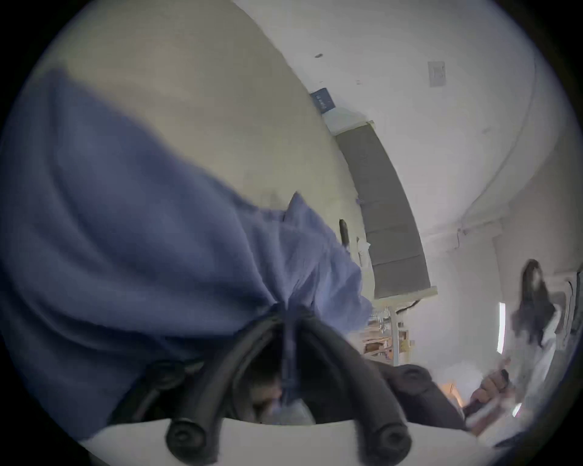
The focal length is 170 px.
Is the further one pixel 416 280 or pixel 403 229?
pixel 403 229

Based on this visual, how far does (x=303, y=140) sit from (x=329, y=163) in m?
0.215

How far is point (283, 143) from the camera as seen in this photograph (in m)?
0.258

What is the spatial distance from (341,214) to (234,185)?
439mm

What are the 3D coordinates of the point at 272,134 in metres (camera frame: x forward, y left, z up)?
(0.233, 0.029, 0.151)

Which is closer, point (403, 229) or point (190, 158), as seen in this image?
point (190, 158)

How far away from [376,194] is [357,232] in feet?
0.969

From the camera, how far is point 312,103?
2.575ft

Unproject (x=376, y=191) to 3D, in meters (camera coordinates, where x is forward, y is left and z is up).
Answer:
(0.852, -0.463, 0.233)

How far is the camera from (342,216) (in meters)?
0.543

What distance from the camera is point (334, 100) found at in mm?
918

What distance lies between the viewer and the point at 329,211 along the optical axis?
1.368 feet

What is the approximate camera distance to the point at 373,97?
33.84 inches

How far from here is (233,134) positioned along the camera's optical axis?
0.153 meters

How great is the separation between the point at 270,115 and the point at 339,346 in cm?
30.4

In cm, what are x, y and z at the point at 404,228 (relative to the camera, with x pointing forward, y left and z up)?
(73.8, -55.5, 2.7)

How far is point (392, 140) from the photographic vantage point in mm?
1226

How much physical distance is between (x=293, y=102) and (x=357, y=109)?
925 mm

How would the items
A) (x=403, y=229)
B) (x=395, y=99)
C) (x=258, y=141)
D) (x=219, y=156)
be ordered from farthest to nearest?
(x=395, y=99)
(x=403, y=229)
(x=258, y=141)
(x=219, y=156)

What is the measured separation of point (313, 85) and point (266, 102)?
36.50 inches

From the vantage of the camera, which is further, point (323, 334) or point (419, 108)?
point (419, 108)

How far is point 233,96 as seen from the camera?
0.157 meters

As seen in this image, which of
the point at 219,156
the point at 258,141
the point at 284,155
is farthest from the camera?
the point at 284,155
